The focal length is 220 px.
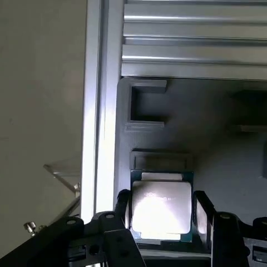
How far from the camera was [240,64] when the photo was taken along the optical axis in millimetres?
206

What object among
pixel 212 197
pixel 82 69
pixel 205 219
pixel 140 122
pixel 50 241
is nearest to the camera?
pixel 50 241

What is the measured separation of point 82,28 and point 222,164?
104.5 cm

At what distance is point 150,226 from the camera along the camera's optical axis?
146mm

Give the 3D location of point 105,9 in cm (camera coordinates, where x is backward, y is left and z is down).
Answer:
(-22.1, 2.8, -12.5)

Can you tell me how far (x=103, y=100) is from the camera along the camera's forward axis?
225 mm

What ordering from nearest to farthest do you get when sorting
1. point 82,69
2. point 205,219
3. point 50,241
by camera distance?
1. point 50,241
2. point 205,219
3. point 82,69

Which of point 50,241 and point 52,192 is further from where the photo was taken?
point 52,192

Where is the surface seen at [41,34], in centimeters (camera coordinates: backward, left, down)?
(-106.8, 44.2, -47.8)

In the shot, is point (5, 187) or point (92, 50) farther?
point (5, 187)

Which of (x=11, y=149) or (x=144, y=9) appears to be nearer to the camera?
(x=144, y=9)

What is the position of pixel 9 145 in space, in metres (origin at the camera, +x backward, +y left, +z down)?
(-1.095, 0.612, 0.062)

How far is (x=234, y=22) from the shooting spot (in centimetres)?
20.5

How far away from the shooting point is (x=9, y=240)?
1.114 m

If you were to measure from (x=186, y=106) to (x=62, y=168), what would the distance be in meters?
0.958

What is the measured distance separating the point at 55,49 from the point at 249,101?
1.055 meters

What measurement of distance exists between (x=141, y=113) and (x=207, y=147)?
0.234ft

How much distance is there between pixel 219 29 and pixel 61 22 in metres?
1.041

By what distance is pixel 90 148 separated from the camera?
22.6 centimetres

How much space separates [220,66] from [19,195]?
1.161 m

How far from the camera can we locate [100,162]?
22.6 centimetres

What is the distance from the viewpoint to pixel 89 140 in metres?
0.225

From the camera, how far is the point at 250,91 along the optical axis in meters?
0.174
